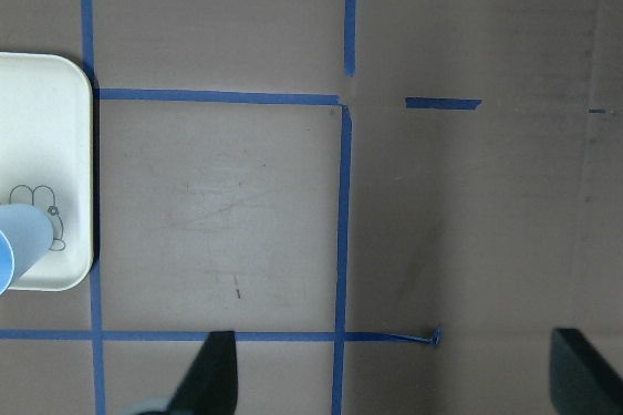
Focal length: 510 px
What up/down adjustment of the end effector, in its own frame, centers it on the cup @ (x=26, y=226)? down by 36 mm
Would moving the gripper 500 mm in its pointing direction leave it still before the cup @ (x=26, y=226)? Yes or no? no
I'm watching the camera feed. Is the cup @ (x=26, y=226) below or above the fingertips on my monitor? above
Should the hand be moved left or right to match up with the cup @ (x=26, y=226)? left
